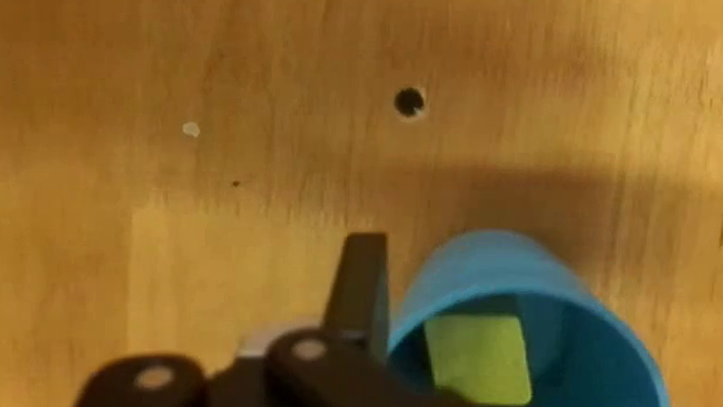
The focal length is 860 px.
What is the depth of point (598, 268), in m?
0.28
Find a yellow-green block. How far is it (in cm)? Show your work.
Pixel: (477, 346)
Edges: (430, 360), (526, 360)
Apparent span = 526 - 430 = 96 px
Real span ≈ 2.5 cm
Depth = focal length * real span / apparent span = 860 * 2.5 / 96 = 22.4 cm
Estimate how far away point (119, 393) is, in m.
0.10
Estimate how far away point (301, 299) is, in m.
0.28
